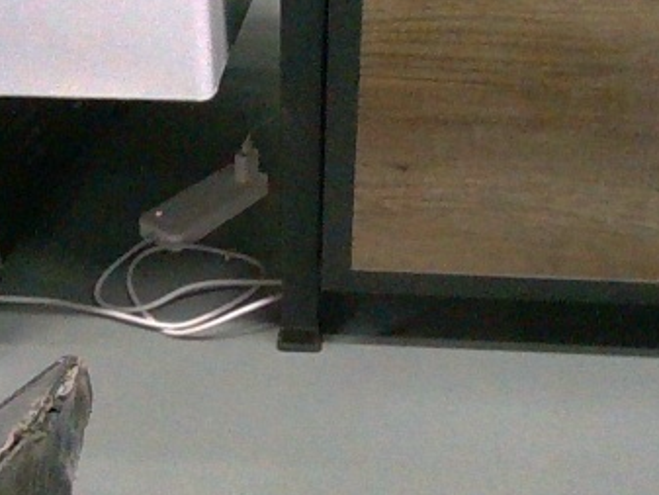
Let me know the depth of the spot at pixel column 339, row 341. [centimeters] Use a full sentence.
The z-distance from the camera to the spot at pixel column 339, row 341 is 90.2cm.

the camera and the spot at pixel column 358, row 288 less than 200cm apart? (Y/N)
Y

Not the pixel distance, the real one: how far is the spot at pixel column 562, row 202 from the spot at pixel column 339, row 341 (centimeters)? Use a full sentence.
The distance separating the spot at pixel column 562, row 202 and the spot at pixel column 339, row 341 is roughly 29.8cm.

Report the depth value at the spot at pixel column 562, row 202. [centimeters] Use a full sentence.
The spot at pixel column 562, row 202 appears at a camera distance of 76.5cm.

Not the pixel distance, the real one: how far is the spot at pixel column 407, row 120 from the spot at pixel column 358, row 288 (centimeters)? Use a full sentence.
A straight line from the spot at pixel column 407, row 120 to the spot at pixel column 358, row 288 would be 20.4cm long.

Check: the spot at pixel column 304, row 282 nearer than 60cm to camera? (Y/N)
N

